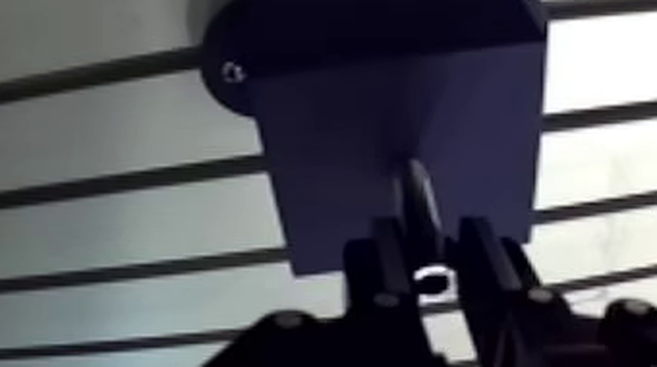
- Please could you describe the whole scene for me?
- A dark gripper reaches up from the bottom of the view towards a dark, bluish-purple object with flat faces. Behind them, dark parallel bars or lines run across a pale background, which is brighter on the right.
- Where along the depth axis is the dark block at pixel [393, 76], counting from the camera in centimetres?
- Roughly 18.2 cm from the viewpoint.
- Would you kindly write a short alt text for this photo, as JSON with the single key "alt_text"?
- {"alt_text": "A dark gripper in front of a dark bluish-purple object, with dark parallel bars across a pale background."}
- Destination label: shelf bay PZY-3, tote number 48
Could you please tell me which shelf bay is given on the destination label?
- The shelf bay given is PZY-3.
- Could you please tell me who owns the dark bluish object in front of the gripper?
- I'm afraid the photo doesn't show who owns it.
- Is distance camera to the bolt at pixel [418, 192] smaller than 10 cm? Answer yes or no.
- no
